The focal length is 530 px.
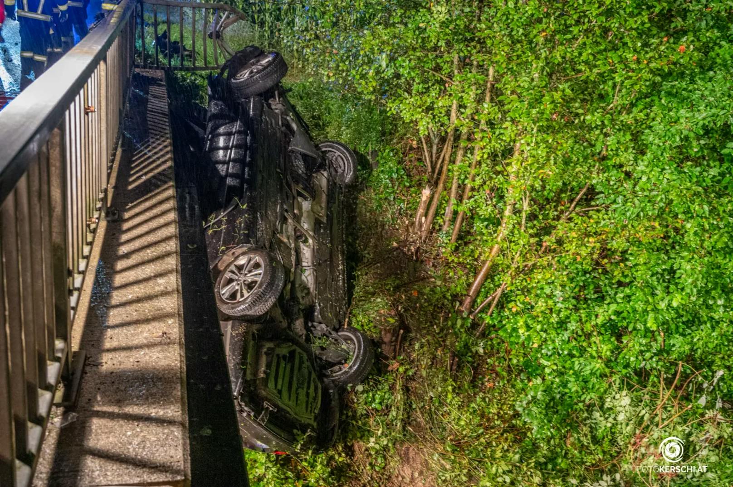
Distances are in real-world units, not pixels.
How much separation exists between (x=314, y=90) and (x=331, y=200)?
4280 mm

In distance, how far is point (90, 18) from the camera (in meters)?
8.55

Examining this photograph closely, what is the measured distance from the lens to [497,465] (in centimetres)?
712

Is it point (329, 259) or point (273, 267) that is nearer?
point (273, 267)

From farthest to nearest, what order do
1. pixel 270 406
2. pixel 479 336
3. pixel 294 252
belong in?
1. pixel 479 336
2. pixel 294 252
3. pixel 270 406

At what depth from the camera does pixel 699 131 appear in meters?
6.19

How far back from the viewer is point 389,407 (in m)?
7.71

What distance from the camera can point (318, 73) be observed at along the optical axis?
1143 centimetres

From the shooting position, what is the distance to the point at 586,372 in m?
7.68

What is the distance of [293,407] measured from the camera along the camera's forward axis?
17.9 ft

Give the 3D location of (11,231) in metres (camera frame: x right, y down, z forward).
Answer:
(-0.83, -0.03, 1.23)

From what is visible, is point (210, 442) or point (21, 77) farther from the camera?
point (21, 77)

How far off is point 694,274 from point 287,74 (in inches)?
357

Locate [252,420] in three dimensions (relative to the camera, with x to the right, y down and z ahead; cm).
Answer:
(-105, 163, 484)

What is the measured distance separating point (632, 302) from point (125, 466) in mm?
7224

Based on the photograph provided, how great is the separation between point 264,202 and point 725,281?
596 cm

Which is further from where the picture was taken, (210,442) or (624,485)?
(624,485)

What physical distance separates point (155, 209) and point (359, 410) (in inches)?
199

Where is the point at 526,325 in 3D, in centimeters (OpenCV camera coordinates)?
(249, 127, 819)

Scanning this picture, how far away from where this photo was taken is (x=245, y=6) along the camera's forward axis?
12.3 m

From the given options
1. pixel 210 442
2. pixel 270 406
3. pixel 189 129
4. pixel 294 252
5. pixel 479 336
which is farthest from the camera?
pixel 479 336

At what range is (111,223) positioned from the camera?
302 centimetres

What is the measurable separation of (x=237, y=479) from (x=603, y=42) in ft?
21.3
